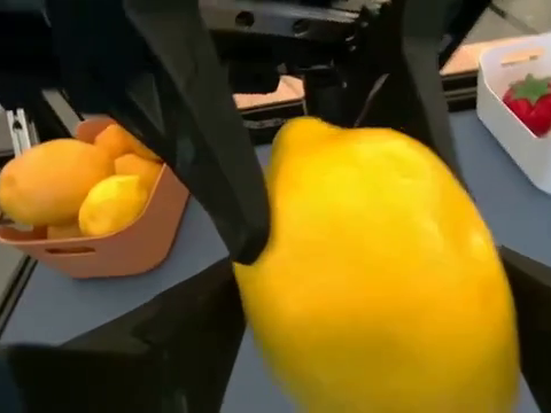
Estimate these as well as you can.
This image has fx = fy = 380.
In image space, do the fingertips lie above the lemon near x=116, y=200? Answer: No.
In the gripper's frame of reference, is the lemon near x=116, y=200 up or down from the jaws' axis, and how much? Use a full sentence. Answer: For the arm to point straight at the lemon near x=116, y=200, its up/down shift in the end effector's frame is 2.2in down.
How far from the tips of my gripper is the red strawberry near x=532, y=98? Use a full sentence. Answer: Measured from the fingertips, the red strawberry near x=532, y=98 is 15.5in away.
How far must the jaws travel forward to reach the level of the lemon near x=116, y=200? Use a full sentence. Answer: Ignoring sideways offset, the lemon near x=116, y=200 is ahead of the fingertips along the gripper's pointing direction by 8.5in.
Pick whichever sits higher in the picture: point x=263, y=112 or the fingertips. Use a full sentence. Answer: Point x=263, y=112 is higher in the picture.
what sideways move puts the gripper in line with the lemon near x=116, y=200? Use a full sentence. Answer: Centering the tool tip on the lemon near x=116, y=200 calls for a sideways translation of 7.8in to the left.
